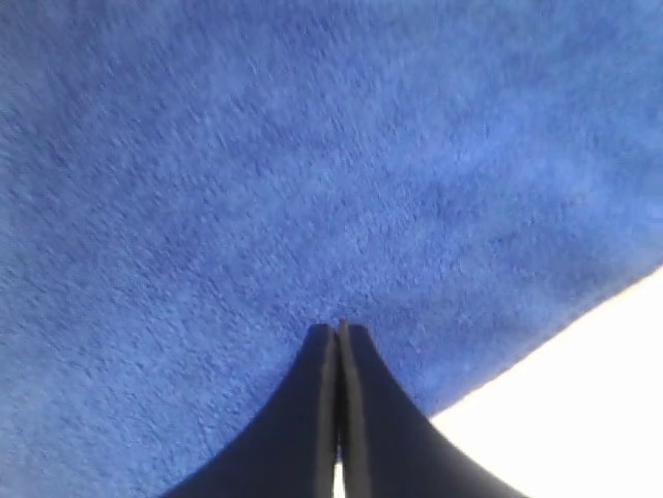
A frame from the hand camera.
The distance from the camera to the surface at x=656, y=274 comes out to 0.148 m.
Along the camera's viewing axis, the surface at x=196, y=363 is 0.126 m out.
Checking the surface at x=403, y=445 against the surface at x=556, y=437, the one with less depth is the surface at x=403, y=445.
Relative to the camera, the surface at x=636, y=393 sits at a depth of 0.161 m.
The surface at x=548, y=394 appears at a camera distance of 0.153 m.
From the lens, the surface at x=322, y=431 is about 0.075 m away.
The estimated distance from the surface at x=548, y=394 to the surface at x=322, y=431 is 0.104 m.
